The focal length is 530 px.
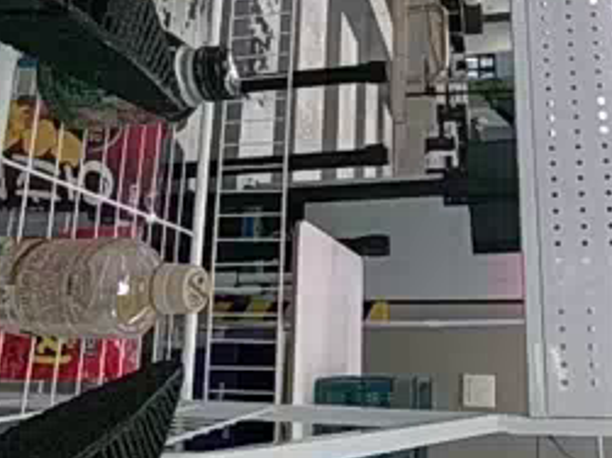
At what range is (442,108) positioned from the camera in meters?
7.446

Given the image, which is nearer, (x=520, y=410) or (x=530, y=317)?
(x=530, y=317)

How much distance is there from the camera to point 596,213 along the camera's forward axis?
1.499 ft

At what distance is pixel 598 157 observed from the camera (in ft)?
1.541

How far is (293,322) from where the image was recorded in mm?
1217

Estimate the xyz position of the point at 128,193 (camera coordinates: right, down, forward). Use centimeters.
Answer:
(-16.8, -3.4, 54.3)

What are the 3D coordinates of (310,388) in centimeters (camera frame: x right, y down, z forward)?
(1.6, 38.0, 126.6)

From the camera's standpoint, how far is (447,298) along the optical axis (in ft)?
6.976

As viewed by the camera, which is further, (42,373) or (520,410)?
(520,410)

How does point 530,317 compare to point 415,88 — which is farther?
point 415,88

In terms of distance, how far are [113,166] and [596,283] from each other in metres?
0.457

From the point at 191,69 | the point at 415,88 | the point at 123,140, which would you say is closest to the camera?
the point at 191,69

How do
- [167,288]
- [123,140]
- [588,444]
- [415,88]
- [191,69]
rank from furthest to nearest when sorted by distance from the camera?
[415,88], [588,444], [123,140], [191,69], [167,288]

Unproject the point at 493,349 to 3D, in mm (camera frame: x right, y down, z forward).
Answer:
(728, 470, 1963)

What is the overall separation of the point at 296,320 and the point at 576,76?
0.855m

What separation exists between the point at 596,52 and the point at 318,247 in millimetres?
919

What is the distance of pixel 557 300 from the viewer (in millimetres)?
449

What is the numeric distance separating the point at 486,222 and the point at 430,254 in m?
0.770

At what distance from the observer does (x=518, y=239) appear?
1.446 m

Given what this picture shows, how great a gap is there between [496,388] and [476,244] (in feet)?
2.456

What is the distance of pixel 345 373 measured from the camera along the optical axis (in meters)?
1.506

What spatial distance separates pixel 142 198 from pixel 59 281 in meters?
0.265

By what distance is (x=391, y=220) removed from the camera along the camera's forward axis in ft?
7.566
